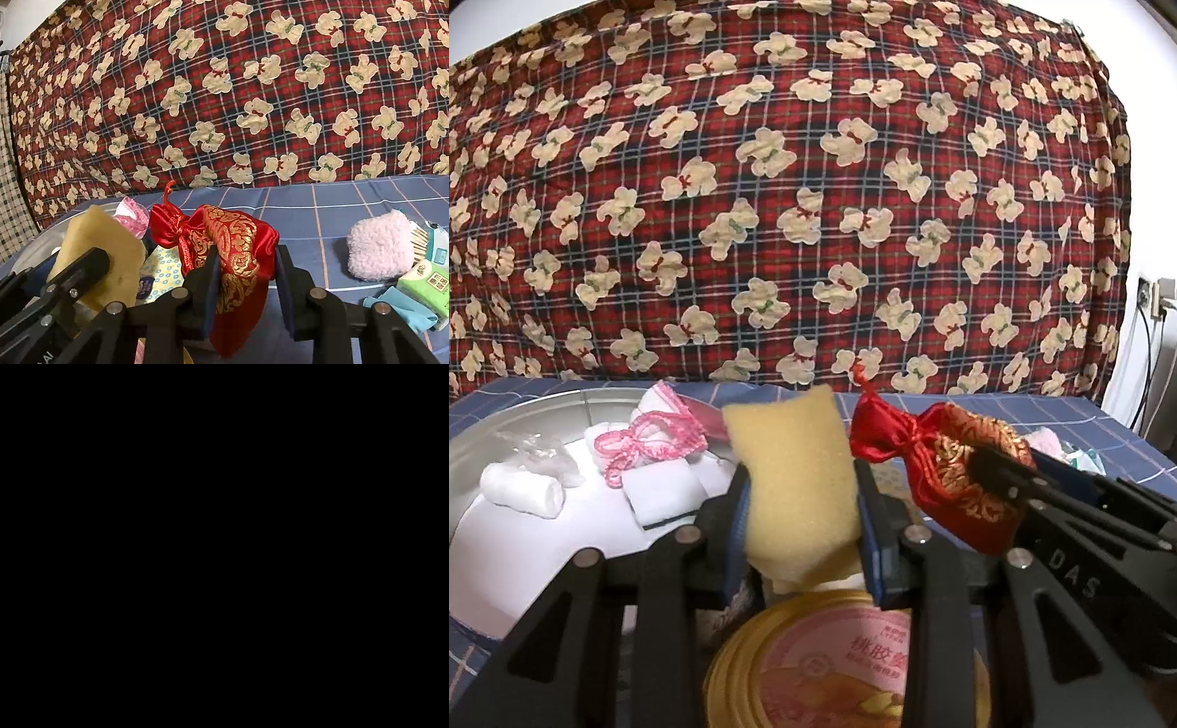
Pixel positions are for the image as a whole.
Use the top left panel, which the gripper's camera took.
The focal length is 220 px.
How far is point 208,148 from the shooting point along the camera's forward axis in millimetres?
459

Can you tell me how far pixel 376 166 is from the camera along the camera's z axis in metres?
0.383

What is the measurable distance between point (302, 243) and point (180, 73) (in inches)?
14.99

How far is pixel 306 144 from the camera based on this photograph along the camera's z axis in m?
0.414

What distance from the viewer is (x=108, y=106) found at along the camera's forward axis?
0.465 metres

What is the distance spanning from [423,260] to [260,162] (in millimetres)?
358

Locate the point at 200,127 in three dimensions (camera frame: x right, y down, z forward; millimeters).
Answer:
(-50, -113, 442)

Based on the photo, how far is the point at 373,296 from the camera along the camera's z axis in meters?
0.150

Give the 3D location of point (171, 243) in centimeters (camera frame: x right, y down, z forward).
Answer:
(-3.9, 4.3, 15.0)

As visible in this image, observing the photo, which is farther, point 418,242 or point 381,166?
point 381,166

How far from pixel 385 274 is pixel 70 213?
29.81 inches

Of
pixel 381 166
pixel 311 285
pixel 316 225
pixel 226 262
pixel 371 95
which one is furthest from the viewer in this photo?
pixel 381 166

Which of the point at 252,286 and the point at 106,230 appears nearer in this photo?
the point at 252,286

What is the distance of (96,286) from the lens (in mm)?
107

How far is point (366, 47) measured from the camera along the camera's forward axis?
0.985ft

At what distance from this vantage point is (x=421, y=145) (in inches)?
12.77

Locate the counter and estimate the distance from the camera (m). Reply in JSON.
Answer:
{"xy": [386, 206], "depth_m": 0.283}

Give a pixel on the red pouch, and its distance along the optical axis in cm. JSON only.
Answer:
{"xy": [233, 245], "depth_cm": 10.6}

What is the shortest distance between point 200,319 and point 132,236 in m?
0.105
